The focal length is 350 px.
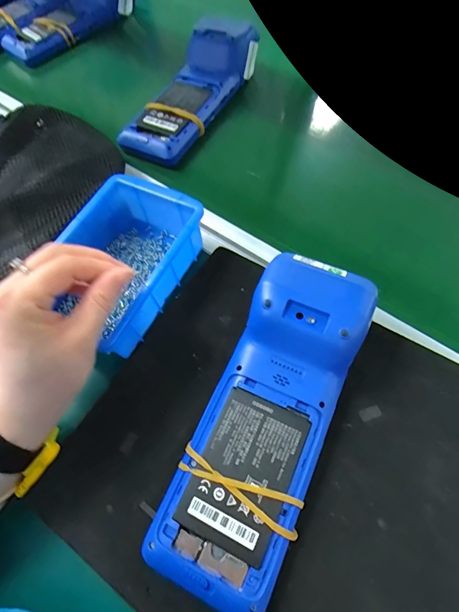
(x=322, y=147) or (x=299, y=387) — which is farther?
(x=322, y=147)

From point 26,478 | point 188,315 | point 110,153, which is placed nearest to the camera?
point 26,478

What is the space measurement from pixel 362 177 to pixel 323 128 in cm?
15.9

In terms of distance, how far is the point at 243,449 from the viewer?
0.745 ft

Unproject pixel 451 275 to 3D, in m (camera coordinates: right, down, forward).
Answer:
(0.538, -0.074, 0.837)

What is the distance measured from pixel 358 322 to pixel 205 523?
0.524ft

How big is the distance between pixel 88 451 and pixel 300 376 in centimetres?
16.1

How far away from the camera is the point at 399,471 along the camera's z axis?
9.15 inches

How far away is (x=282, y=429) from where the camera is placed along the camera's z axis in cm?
23.0

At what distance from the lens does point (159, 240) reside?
0.338m

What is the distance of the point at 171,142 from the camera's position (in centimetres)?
38.9

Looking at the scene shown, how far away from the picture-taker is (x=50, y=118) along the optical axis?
354mm

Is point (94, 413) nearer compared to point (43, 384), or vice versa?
point (43, 384)

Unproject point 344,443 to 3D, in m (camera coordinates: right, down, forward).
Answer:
(0.080, 0.096, 0.242)

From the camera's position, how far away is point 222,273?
1.021ft

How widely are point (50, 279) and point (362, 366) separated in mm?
221

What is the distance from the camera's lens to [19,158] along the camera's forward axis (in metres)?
0.328

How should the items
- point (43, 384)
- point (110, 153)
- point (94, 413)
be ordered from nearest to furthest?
point (43, 384)
point (94, 413)
point (110, 153)

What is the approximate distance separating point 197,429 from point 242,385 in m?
0.044

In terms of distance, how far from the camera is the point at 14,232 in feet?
0.955

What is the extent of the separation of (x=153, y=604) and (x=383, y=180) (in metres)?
0.888

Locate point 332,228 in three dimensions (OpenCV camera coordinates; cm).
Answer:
(26.7, -20.0, 89.4)
